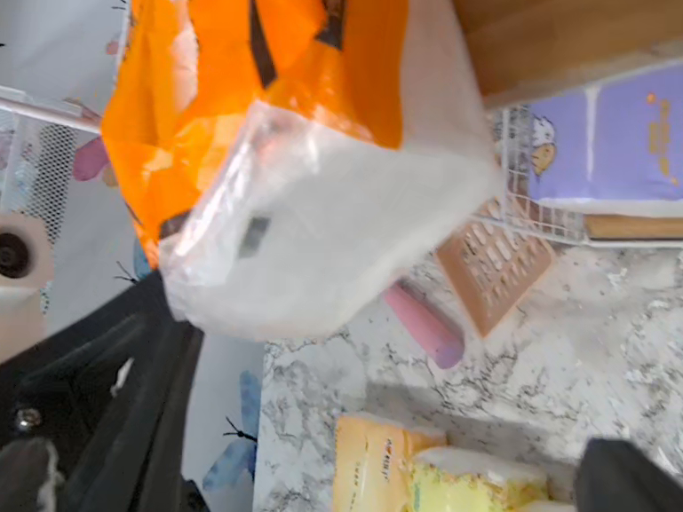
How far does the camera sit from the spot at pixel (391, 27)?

About 13.7 centimetres.

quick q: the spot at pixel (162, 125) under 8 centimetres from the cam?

No.

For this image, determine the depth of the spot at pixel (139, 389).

About 16.8 centimetres.

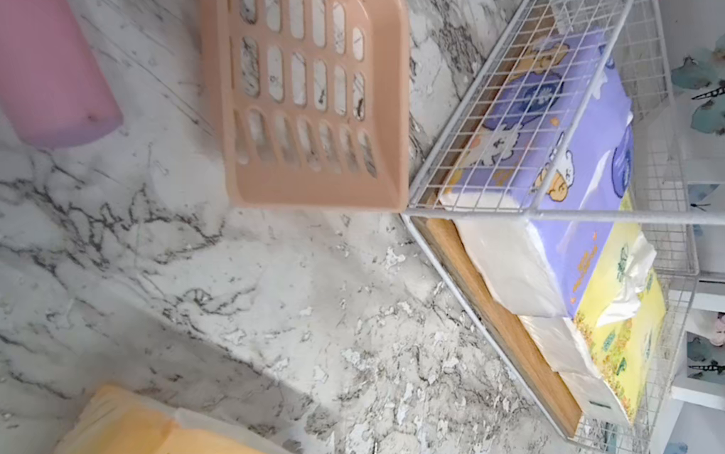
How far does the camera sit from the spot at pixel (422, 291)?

About 27.7 centimetres.

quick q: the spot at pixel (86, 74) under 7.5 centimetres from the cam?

No.

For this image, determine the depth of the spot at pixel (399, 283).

About 26.4 centimetres.

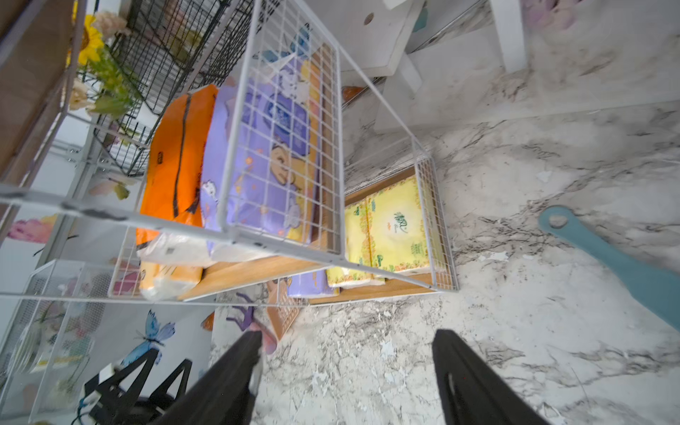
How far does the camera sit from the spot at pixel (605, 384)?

About 22.4 centimetres.

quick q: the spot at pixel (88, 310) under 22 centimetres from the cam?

No.

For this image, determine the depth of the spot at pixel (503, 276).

About 29.5 centimetres.

